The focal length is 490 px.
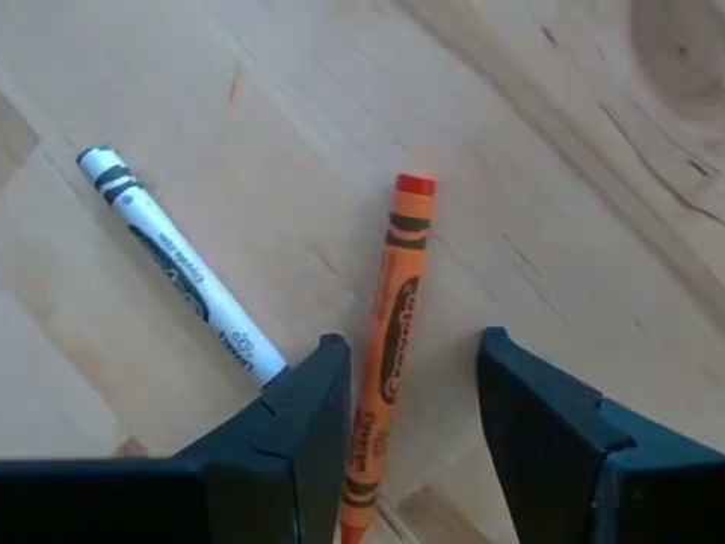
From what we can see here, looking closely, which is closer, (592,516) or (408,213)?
(592,516)

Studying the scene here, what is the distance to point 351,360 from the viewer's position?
0.103 m

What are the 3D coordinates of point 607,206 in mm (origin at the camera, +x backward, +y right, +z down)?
(-88, 45, -12)

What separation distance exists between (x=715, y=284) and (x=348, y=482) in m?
0.081

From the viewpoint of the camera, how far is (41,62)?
0.339 ft

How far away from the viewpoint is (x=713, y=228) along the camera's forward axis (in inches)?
3.36

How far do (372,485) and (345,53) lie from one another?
0.286 feet

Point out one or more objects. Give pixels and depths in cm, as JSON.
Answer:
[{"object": "orange crayon", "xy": [388, 324], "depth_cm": 9.5}, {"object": "white crayon", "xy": [171, 262], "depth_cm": 10.2}]

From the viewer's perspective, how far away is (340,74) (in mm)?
92

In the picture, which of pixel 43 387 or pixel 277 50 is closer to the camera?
pixel 277 50

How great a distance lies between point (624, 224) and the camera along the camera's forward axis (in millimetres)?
88

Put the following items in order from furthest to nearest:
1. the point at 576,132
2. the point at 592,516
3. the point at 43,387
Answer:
the point at 43,387 > the point at 576,132 > the point at 592,516

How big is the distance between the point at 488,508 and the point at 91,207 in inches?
4.25

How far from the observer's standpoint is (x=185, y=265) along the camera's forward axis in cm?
10.2

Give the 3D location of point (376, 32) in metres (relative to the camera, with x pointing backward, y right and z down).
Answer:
(-0.090, 0.003, -0.044)

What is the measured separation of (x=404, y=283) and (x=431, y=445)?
0.121 feet

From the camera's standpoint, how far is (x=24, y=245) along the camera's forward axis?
0.371 feet

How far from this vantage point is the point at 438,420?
10.2 cm
